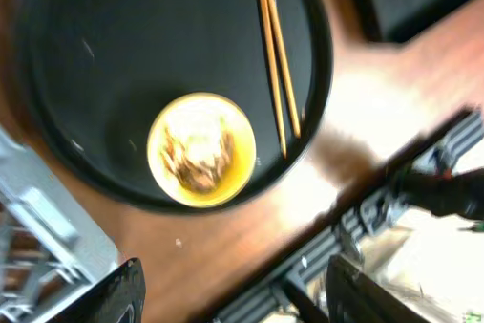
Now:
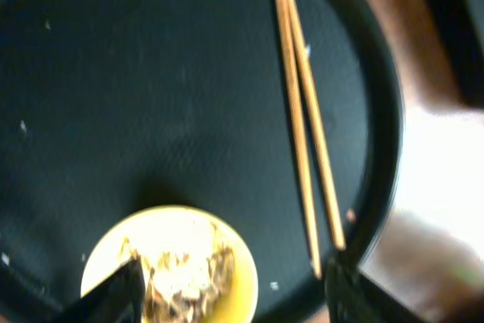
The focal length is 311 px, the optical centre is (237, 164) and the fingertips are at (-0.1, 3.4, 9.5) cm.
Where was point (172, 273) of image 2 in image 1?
[196, 149]
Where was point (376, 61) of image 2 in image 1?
[316, 12]
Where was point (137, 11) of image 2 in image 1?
out of view
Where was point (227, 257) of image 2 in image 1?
[231, 137]
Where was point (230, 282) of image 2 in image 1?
[233, 154]
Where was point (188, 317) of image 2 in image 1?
[210, 175]
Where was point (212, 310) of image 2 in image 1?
[222, 173]
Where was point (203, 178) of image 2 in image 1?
[210, 87]
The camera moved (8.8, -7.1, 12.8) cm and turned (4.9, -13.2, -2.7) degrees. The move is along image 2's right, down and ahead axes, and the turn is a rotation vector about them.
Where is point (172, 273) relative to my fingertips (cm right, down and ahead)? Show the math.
Same point in image 1: (196, 149)
Lens distortion: small
Corrected for the turn = (196, 149) rotated by (-4.9, 13.2, 2.7) degrees = (268, 176)
Parallax in y = 176 - 273 = -97 px
Pixels from centre = 176 - 164 = 12 px
Depth = (focal length * move down - pixels from centre * move ahead) / parallax = (311 * (-7.1) - 12 * 12.8) / (-97) = (-2208.1 - 153.6) / (-97) = -2361.7 / (-97) = 24.3 cm
Right of the camera = (x - centre x) * depth / focal length = (172 - 237) * 24.3 / 311 = -5.1 cm
Down from the camera = (y - centre y) * depth / focal length = (273 - 164) * 24.3 / 311 = 8.5 cm
From the fingertips = (right, down, depth) - fingertips = (-5.1, 8.5, 24.3) - (-0.1, 3.4, 9.5) = (-5.0, 5.1, 14.8) cm
Would the fingertips close on that exact spot? no
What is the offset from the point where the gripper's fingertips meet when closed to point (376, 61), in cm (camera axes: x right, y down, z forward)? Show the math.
Same point in image 1: (316, 12)
Lens distortion: small
Corrected for the turn = (316, 12) rotated by (-4.9, 13.2, 2.7) degrees = (401, 37)
Parallax in x = 401 - 376 = 25 px
Pixels from centre = 401 - 237 = 164 px
Depth = (focal length * move right - pixels from centre * move ahead) / parallax = (311 * 8.8 - 164 * 12.8) / 25 = (2736.8 - 2099.2) / 25 = 637.6 / 25 = 25.5 cm
Right of the camera = (x - centre x) * depth / focal length = (376 - 237) * 25.5 / 311 = 11.4 cm
Down from the camera = (y - centre y) * depth / focal length = (61 - 164) * 25.5 / 311 = -8.4 cm
From the fingertips = (right, down, depth) - fingertips = (11.4, -8.4, 25.5) - (-0.1, 3.4, 9.5) = (11.5, -11.8, 16.0) cm
Would the fingertips close on that exact spot? no
